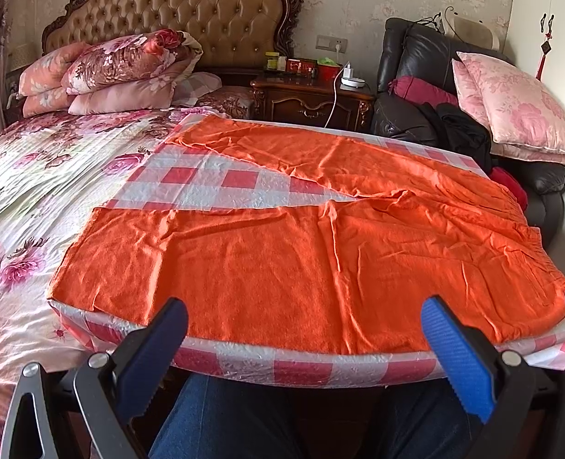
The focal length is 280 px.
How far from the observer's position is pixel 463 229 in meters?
0.40

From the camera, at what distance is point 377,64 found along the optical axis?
140.6 centimetres

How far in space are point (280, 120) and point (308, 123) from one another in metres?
0.13

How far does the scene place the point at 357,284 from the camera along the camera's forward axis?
0.32 m

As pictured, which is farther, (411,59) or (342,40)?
(342,40)

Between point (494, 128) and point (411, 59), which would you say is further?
point (411, 59)

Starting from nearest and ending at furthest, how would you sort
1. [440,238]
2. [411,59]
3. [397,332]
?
[397,332]
[440,238]
[411,59]

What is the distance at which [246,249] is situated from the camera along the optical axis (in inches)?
13.94

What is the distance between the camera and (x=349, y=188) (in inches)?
18.49

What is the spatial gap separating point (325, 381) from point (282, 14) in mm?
1654

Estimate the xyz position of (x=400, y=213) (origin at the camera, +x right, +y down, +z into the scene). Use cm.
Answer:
(18.4, -2.4, 42.0)

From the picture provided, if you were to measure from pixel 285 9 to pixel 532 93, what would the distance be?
4.262 ft

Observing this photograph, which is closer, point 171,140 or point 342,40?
point 171,140

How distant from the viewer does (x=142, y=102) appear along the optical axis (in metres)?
1.11

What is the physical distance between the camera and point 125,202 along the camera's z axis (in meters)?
0.41

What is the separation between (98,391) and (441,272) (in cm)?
38.0

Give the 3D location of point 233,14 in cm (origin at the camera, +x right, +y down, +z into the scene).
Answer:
(-30.9, -120.3, 125.8)

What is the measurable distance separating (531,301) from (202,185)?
0.55 meters

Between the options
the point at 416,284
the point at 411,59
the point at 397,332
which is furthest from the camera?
the point at 411,59

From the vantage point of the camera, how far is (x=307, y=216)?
15.98 inches

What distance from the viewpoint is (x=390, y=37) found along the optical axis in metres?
1.14

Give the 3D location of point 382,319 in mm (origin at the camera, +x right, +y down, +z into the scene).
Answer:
(106, 98, 284)

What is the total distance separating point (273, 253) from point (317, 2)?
5.206 feet
